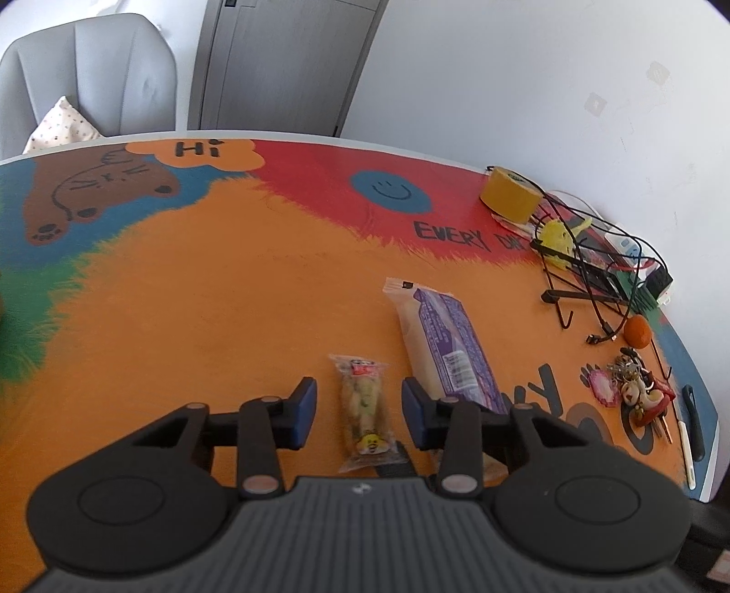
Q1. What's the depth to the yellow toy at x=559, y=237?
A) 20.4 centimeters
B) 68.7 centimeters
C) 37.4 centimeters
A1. C) 37.4 centimeters

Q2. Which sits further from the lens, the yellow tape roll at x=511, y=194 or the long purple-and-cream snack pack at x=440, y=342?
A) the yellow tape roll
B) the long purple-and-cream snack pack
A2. A) the yellow tape roll

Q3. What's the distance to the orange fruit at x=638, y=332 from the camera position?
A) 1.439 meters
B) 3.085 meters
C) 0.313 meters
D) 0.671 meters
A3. C) 0.313 meters

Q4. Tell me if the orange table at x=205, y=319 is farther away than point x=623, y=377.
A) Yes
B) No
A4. B) No

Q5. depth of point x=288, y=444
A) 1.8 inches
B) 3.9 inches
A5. B) 3.9 inches

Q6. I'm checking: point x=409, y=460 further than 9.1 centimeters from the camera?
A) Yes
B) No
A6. A) Yes

